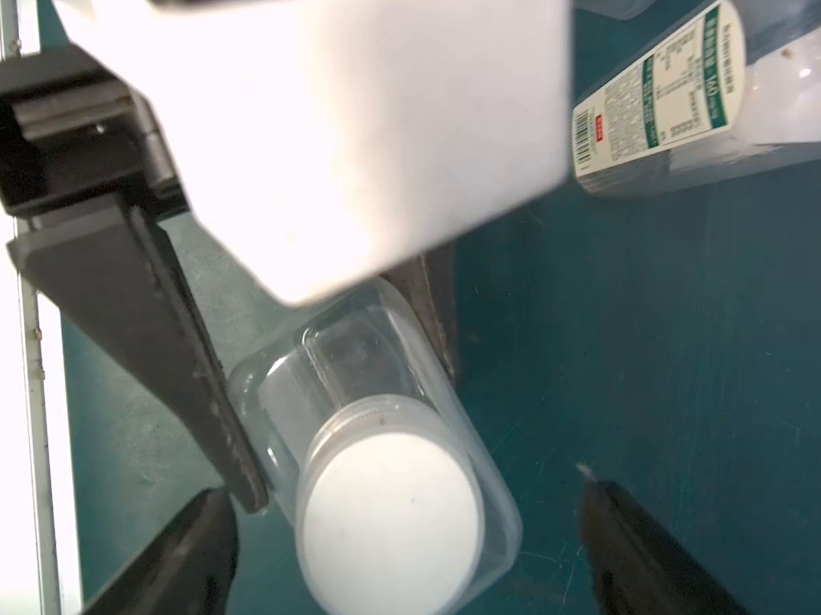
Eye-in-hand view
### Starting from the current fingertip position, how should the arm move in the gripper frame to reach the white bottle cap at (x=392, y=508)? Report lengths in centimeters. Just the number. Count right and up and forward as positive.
(-0.2, +0.3, +0.0)

